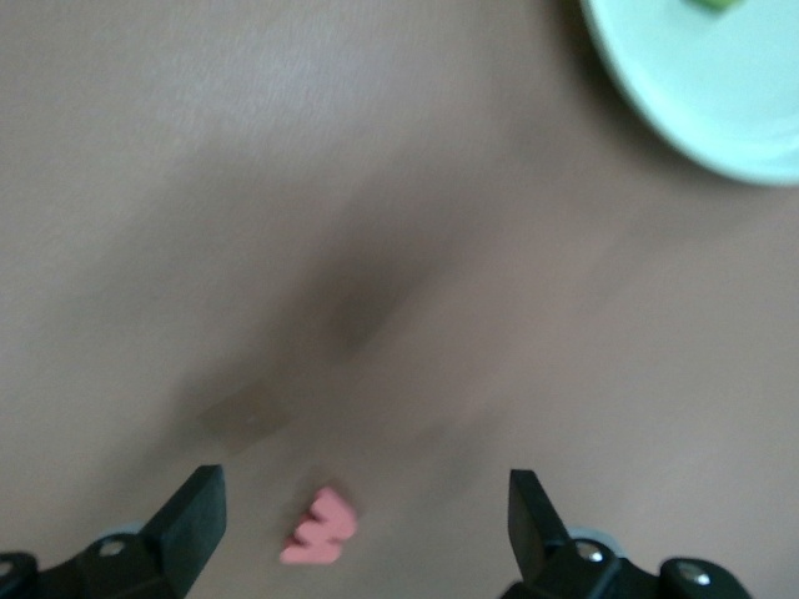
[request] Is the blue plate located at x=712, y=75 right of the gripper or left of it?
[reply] Right.
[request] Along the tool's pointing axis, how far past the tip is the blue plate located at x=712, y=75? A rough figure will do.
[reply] Approximately 4 centimeters.
